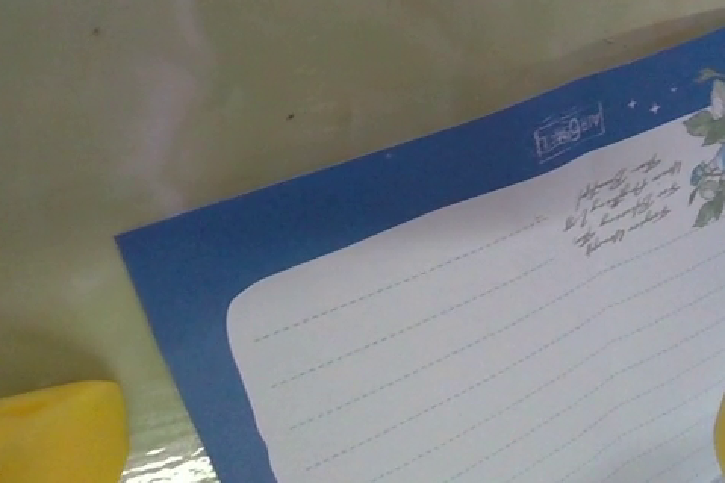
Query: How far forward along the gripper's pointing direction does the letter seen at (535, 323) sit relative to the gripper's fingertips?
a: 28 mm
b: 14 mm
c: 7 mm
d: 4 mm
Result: a
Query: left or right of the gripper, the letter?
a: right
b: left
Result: a
